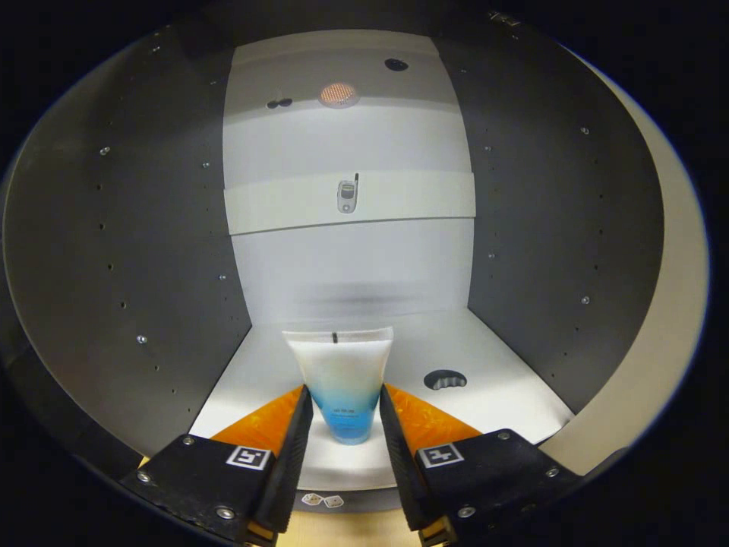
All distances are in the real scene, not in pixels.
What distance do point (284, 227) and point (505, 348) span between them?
32.4 centimetres

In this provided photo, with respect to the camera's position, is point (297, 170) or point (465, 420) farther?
point (297, 170)

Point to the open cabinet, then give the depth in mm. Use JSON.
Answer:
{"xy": [160, 266], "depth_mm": 154}

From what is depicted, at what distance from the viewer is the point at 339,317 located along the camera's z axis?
1.147 ft

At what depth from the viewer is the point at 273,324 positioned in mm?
345

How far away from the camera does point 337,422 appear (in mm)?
123

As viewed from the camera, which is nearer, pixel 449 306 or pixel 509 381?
pixel 509 381

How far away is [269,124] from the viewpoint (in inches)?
10.11

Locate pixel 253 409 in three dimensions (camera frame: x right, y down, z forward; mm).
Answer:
(-102, 144, 182)

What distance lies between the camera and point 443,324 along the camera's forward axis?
1.062ft

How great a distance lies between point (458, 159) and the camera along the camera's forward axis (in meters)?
0.291

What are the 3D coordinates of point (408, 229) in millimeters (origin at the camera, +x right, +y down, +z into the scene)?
(58, -66, 316)

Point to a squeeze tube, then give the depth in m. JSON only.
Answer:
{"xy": [342, 380], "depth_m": 0.105}

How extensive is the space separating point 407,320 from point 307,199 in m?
0.230

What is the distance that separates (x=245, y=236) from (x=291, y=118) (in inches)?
7.67

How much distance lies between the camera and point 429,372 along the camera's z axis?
23.2 centimetres

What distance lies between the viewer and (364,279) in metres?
0.334

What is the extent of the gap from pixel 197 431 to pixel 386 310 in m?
0.295

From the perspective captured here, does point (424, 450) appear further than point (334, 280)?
No
